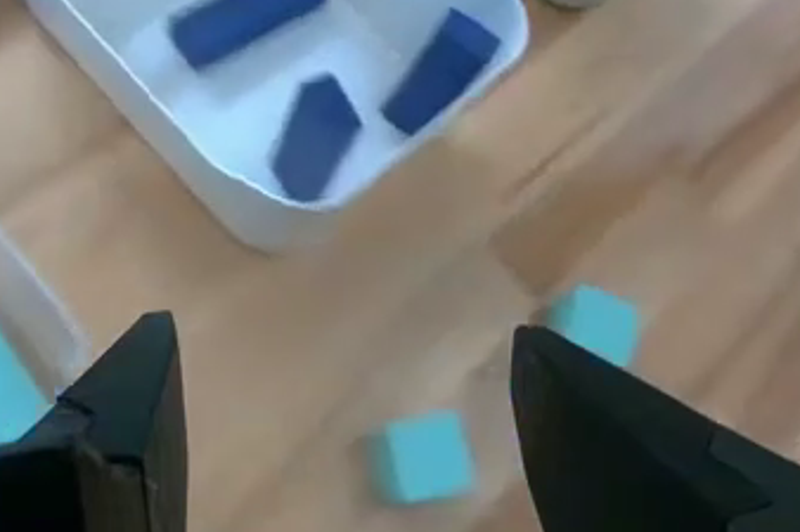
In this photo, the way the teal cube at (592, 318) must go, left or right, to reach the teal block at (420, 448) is left.
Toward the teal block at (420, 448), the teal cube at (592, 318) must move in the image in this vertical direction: down.
